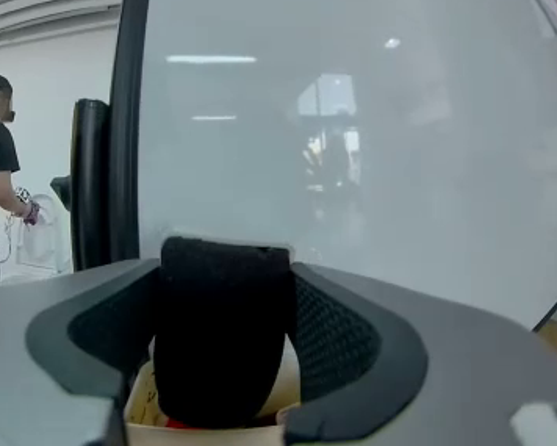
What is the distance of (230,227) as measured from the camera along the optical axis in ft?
0.452

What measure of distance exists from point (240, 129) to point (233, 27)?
0.235 ft

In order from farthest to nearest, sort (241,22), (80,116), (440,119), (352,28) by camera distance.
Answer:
(440,119), (352,28), (241,22), (80,116)

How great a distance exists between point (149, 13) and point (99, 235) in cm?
14.9

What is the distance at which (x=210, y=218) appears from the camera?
0.134 metres

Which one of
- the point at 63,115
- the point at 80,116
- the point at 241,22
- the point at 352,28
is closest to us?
the point at 80,116

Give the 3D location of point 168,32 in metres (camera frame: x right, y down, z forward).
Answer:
(-0.066, -0.118, 0.104)

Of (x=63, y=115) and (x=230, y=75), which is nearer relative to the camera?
(x=230, y=75)

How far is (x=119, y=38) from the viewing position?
0.312ft

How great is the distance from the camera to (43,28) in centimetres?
104.5

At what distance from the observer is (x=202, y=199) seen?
13.1 cm

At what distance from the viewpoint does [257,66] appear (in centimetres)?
12.6

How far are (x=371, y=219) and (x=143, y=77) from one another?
17.7 centimetres

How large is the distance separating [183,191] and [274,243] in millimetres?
62

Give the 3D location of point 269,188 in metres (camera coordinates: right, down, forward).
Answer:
(-0.005, -0.020, 0.141)

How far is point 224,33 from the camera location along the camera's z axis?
0.115m

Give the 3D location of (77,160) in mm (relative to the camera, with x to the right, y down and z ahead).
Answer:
(-111, -28, 98)

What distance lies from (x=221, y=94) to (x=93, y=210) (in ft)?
0.339

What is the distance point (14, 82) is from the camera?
1.148m

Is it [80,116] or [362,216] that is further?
[362,216]

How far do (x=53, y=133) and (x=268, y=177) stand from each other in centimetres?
251.7

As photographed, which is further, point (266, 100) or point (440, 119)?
point (440, 119)

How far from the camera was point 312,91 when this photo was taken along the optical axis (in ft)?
0.455
